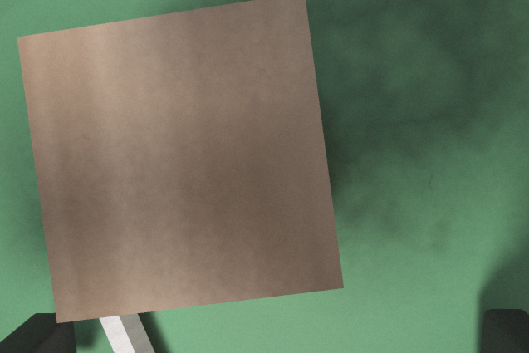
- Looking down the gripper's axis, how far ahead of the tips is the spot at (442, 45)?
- 1.4 cm forward.
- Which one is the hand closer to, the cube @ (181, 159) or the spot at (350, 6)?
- That would be the cube @ (181, 159).
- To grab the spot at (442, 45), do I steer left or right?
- Should be right.
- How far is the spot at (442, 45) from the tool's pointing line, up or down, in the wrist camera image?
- Shift 6.1 cm up to line up.
